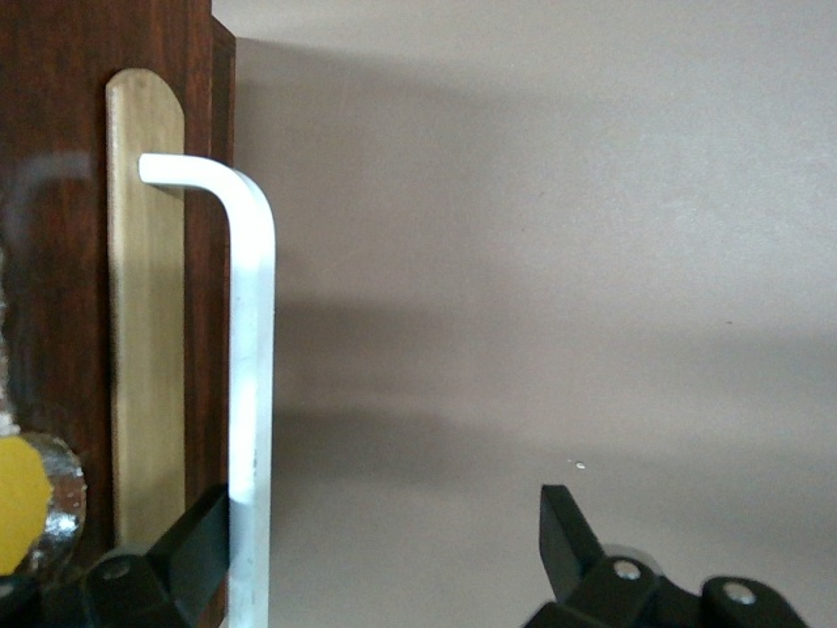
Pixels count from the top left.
(1) In which direction and by how much should the end effector translate sideways to align with the yellow block at [20, 504]? Roughly is fine.
Solution: Left by 3 inches
(2) Would a move to the left bring the gripper in line with the white handle at [251, 365]? Reply YES or NO.
Solution: YES
